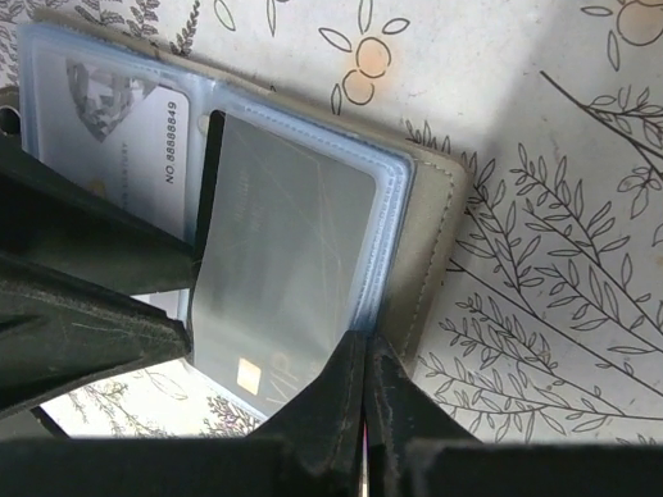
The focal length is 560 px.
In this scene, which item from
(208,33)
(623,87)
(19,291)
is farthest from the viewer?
(208,33)

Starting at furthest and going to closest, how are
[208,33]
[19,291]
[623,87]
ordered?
[208,33] > [19,291] > [623,87]

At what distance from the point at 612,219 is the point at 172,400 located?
174 millimetres

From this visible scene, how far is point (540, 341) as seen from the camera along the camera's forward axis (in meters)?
0.128

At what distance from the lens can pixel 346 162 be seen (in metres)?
0.135

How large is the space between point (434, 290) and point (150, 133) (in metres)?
0.095

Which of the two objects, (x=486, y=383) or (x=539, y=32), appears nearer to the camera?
(x=539, y=32)

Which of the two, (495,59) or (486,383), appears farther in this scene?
(486,383)

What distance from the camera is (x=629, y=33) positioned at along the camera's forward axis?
10.3 cm

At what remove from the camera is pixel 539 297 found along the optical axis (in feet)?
0.412

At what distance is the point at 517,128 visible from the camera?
4.69 inches

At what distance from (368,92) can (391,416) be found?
0.271ft

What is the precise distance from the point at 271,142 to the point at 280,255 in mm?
30

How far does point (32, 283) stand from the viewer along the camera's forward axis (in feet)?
0.452

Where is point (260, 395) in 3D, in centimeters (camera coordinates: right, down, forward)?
(-2.1, 4.5, 17.0)

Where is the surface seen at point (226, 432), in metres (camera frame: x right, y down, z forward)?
(-0.039, 0.068, 0.205)

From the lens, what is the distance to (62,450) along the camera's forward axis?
0.034 meters

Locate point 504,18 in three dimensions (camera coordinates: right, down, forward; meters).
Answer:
(0.036, -0.048, 0.115)

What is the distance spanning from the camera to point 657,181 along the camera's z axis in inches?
4.18

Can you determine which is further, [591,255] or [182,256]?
[182,256]

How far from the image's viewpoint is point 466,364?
141 mm

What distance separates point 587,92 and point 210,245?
108 mm

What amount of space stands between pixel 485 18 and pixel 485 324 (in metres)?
0.070
